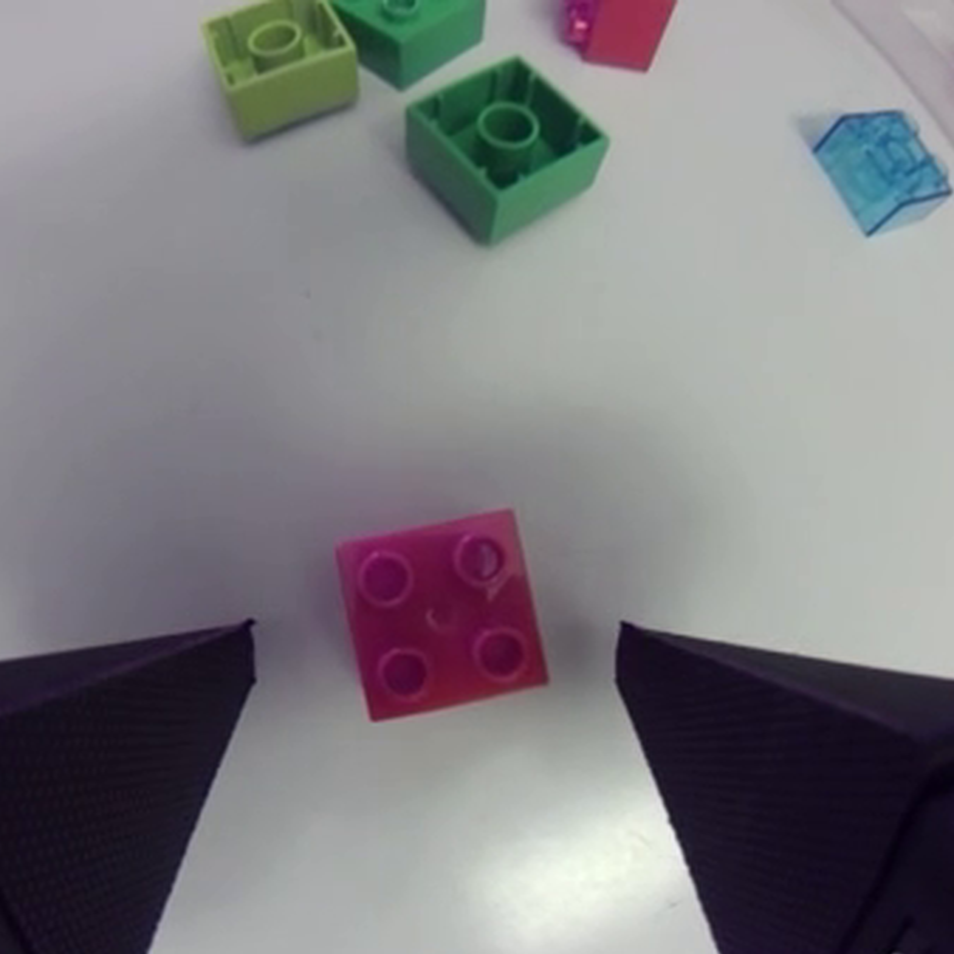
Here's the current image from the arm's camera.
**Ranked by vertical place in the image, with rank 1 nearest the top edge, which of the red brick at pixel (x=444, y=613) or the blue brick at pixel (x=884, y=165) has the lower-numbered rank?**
the blue brick

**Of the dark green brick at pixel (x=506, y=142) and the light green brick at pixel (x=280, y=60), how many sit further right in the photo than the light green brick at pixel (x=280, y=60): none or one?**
one

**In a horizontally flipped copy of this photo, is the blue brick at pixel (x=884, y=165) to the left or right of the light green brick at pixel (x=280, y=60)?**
left

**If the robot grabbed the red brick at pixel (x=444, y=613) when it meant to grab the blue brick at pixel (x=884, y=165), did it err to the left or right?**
left

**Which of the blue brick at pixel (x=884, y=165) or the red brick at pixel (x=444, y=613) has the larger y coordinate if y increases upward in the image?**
the blue brick

